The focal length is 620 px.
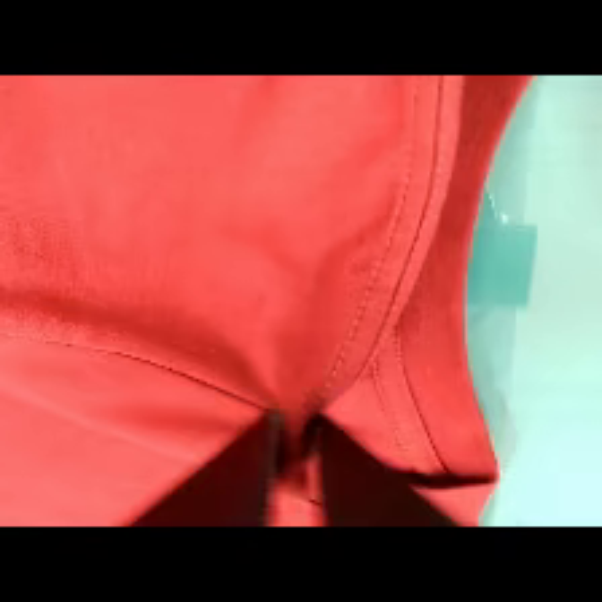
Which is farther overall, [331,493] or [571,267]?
[571,267]

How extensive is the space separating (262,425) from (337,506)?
0.100 ft

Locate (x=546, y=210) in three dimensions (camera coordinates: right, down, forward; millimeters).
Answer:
(96, -42, 208)

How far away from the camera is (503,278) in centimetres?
21.8

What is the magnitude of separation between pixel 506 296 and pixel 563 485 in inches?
3.30

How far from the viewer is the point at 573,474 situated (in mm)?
243

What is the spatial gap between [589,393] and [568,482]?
4.0 cm

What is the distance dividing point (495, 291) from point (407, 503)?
13.2 cm

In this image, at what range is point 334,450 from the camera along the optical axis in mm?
138

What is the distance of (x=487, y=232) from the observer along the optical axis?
0.700 feet

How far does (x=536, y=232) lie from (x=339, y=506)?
0.134 meters

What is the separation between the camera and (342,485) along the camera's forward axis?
0.408 feet

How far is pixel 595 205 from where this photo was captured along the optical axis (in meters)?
0.205

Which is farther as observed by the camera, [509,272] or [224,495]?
[509,272]

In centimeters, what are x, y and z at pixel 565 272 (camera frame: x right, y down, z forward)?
(10.6, -2.1, 21.4)

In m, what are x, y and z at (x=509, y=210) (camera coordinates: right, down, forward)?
(0.084, -0.042, 0.209)

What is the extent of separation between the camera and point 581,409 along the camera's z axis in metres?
0.233

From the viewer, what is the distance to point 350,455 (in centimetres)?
13.5

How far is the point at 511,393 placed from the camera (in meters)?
0.234

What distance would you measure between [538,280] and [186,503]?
161 millimetres

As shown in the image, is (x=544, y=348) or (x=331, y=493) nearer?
(x=331, y=493)
